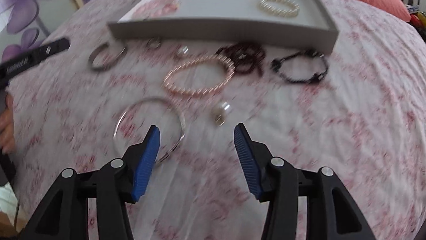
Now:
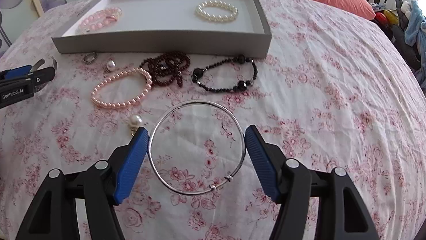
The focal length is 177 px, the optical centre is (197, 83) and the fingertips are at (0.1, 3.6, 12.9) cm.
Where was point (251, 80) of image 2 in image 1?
[324, 74]
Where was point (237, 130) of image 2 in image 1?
[316, 120]
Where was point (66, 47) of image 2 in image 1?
[123, 33]
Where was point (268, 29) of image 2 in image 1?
[333, 25]
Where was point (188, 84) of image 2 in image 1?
[267, 74]
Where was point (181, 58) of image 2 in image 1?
[256, 49]
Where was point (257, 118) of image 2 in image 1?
[331, 110]
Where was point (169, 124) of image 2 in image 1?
[254, 112]
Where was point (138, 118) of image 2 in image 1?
[223, 106]
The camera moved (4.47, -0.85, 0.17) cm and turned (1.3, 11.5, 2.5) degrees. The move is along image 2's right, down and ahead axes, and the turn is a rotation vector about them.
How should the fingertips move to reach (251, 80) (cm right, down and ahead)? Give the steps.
In image 1: (324, 74)
Lens distortion: too large to triangulate
Depth: about 17.0 cm
Right of the camera: about 5.4 cm
Down from the camera: about -0.3 cm
Offset = (right, down, depth) - fingertips = (5.4, -0.3, 17.0) - (0.1, 3.6, 12.9) = (5.3, -3.9, 4.1) cm
Between the fingers? no
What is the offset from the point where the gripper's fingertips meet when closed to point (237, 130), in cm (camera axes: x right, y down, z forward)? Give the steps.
In image 1: (316, 120)
Lens distortion: too large to triangulate
Depth: about 14.2 cm
Right of the camera: about 3.4 cm
Down from the camera: about 3.9 cm
Offset = (right, down, depth) - fingertips = (3.4, 3.9, 14.2) - (0.1, 3.6, 12.9) = (3.3, 0.3, 1.3) cm
Between the fingers? maybe
